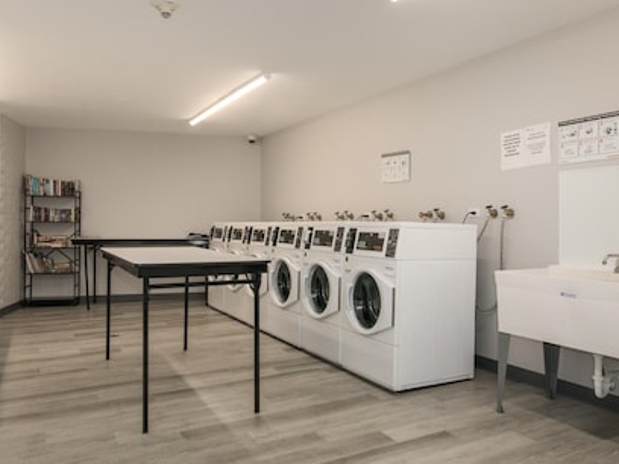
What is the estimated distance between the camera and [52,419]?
9.98ft

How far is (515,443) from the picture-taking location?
262cm

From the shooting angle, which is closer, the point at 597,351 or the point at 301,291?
the point at 597,351

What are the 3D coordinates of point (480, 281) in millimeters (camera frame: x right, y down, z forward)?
(1397, 403, 4081)

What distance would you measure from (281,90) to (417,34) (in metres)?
1.98

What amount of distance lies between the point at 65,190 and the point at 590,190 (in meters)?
6.66

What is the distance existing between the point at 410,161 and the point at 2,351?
13.4 feet

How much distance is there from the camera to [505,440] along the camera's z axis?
2.66 m

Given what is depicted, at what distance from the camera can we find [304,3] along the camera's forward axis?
3211 millimetres

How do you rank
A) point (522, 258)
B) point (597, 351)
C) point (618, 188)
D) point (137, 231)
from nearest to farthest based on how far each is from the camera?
1. point (597, 351)
2. point (618, 188)
3. point (522, 258)
4. point (137, 231)

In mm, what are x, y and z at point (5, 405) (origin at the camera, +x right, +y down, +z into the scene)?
(-1884, 1083, 3257)

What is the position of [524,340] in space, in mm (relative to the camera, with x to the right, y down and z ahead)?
(1611, 813, 3718)

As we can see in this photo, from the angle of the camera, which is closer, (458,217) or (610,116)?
(610,116)

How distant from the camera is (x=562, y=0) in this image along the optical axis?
10.0 ft

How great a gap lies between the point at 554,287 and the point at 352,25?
2162 millimetres

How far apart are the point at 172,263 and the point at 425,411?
1.76 meters

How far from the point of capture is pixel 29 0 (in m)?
3.28

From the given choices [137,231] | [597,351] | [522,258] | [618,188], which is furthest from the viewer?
[137,231]

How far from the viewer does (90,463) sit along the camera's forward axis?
8.12ft

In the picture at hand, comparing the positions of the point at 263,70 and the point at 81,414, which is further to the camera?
the point at 263,70

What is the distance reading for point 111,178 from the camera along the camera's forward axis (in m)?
7.68

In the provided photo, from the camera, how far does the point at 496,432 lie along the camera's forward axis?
276 cm

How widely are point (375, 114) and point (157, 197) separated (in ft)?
13.0
